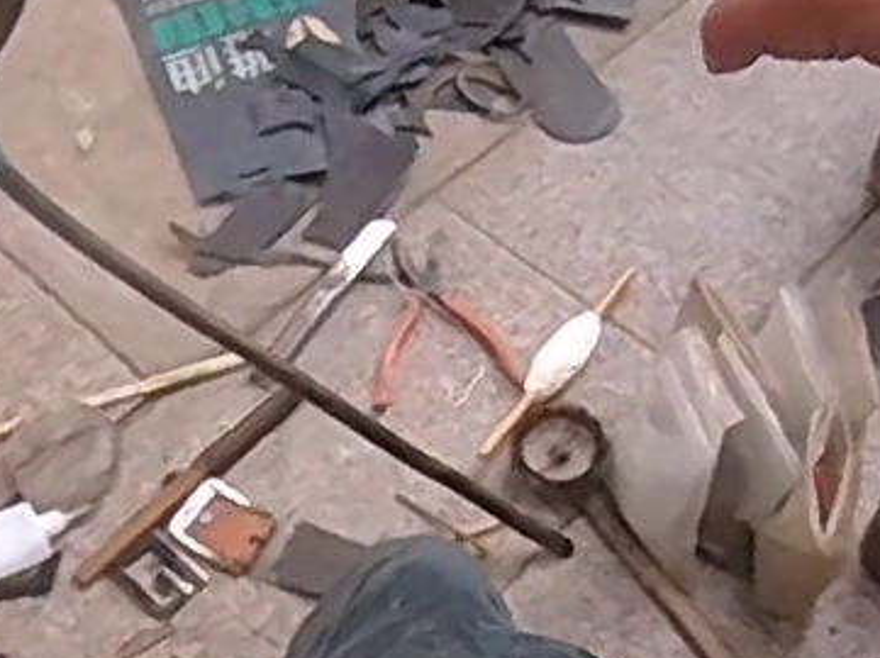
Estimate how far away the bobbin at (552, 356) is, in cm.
108.2
